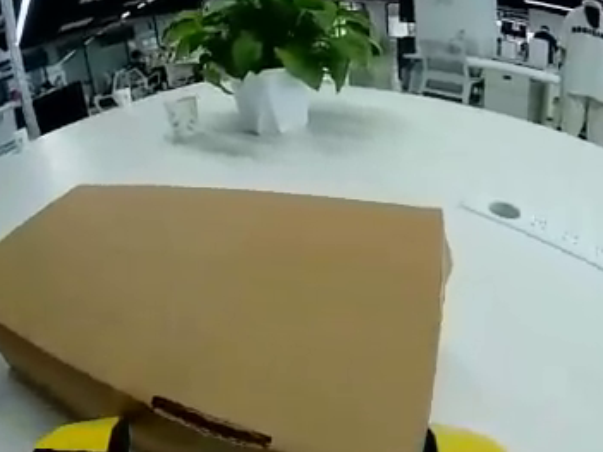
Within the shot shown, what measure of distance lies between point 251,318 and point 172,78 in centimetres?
634.5

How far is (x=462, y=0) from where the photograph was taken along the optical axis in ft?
13.860

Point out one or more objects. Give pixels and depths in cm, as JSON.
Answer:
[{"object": "potted plant", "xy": [270, 48], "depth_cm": 55.8}, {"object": "box", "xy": [219, 298], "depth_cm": 13.2}, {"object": "small cup", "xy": [176, 119], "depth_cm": 70.0}, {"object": "round grommet", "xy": [504, 208], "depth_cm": 38.1}]

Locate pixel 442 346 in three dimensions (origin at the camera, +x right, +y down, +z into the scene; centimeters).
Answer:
(9.5, 7.8, 22.0)

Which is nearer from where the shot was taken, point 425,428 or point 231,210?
point 425,428

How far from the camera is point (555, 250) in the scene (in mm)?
305

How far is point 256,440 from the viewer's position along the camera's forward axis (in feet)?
0.271

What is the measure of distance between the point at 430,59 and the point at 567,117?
4.474 feet

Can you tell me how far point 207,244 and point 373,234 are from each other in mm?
78

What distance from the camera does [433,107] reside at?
34.32 inches

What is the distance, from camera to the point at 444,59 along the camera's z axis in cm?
282.6

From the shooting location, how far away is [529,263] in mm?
290

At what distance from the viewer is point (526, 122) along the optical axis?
77.0cm

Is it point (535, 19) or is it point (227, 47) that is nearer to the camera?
point (227, 47)

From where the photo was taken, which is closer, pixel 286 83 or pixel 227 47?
pixel 227 47

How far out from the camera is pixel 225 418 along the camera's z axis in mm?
89

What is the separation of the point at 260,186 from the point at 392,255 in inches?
12.99

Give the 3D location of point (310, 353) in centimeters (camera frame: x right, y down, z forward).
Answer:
(0.3, 3.9, 10.7)
